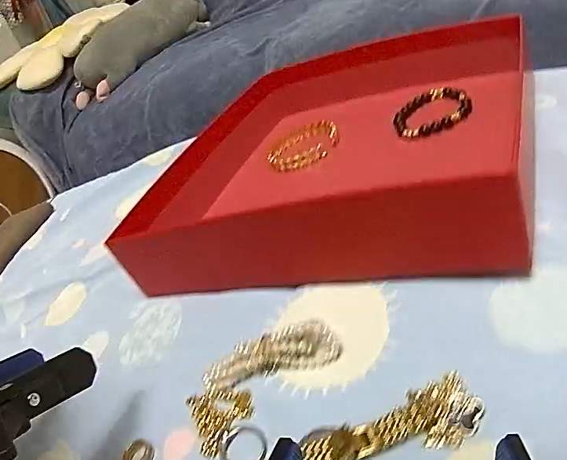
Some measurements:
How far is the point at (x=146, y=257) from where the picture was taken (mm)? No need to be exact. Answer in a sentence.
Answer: The range from the camera to the point at (x=146, y=257) is 280 mm.
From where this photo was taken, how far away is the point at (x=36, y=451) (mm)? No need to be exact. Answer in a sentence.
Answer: The camera sees the point at (x=36, y=451) at a depth of 248 mm.
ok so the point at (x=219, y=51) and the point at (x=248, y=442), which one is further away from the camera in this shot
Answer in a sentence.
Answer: Of the point at (x=219, y=51) and the point at (x=248, y=442), the more distant from the viewpoint is the point at (x=219, y=51).
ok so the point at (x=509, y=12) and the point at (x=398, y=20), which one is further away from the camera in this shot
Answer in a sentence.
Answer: For the point at (x=509, y=12) versus the point at (x=398, y=20), the deeper object is the point at (x=398, y=20).
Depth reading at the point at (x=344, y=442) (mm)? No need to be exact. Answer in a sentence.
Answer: The depth of the point at (x=344, y=442) is 164 mm.
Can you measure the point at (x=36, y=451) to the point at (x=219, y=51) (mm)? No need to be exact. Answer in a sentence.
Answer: Taking depth into account, the point at (x=36, y=451) and the point at (x=219, y=51) are 913 mm apart.
